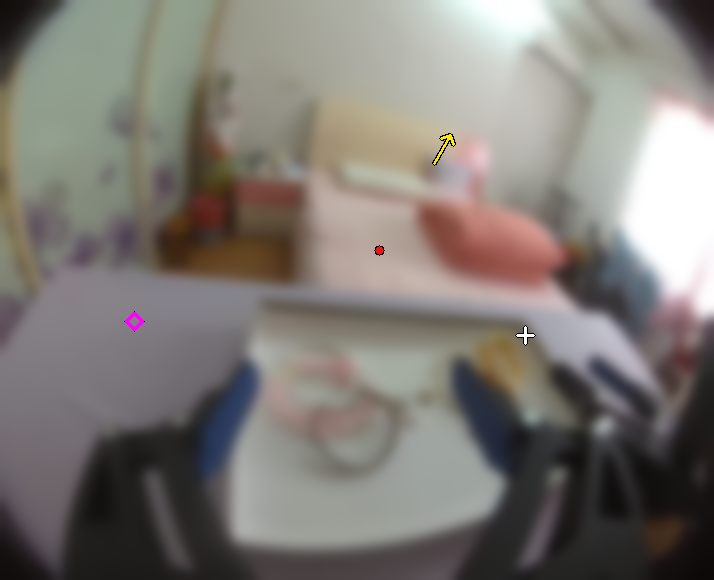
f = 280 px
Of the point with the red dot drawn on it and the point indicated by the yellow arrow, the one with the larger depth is the point indicated by the yellow arrow.
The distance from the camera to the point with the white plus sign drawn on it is 307 mm.
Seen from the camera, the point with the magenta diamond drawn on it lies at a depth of 218 mm.
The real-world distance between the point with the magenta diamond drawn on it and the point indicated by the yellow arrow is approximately 2313 mm.
